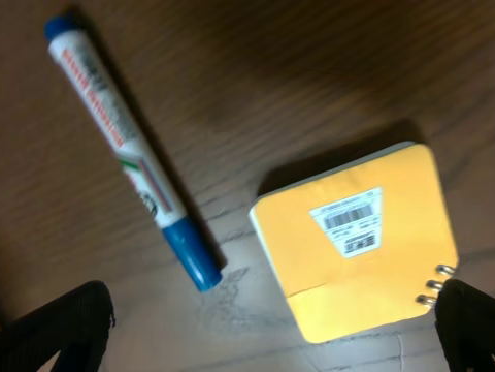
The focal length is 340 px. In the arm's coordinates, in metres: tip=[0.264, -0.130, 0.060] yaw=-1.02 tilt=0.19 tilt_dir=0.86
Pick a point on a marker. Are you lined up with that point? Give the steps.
Marker: at (73, 53)
Going straight down, the gripper lands at: (279, 232)
Offset right in the picture ≈ -0.087 m
Offset up in the picture ≈ 0.076 m
Picture right, in the arm's axes = (cos(yaw), sin(yaw)) = (cos(-1.02), sin(-1.02)) = (0.523, -0.852)
Picture up, in the arm's axes = (-sin(yaw), cos(yaw)) = (0.852, 0.523)
Move = offset right * picture right + offset up * picture up = -0.087 * (0.523, -0.852) + 0.076 * (0.852, 0.523) = (0.019, 0.114) m
Goal = tip + move = (0.264, -0.130) + (0.019, 0.114) = (0.283, -0.016) m
Distance to move = sqrt(0.019^2 + 0.114^2) = 0.116 m
Lined up (within 0.02 m)? 0.116 >= 0.02, so no
